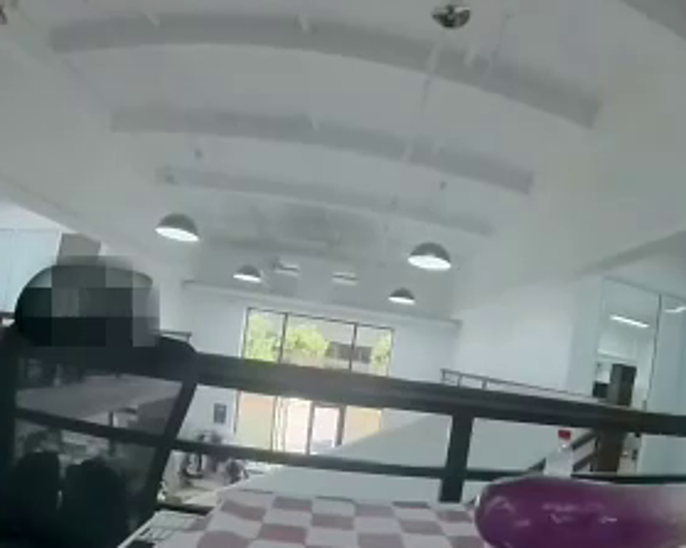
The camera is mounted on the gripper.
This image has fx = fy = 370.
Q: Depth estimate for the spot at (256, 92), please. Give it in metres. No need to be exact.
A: It's about 4.41 metres away.
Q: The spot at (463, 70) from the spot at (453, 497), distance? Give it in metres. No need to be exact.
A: Straight line: 3.77 metres.
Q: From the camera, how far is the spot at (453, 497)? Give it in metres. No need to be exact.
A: Approximately 0.86 metres.
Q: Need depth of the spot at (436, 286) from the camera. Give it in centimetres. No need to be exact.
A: Somewhere near 662 centimetres.
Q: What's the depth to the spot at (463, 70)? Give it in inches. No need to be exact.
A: 136 inches or so.
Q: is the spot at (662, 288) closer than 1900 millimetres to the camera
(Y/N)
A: N
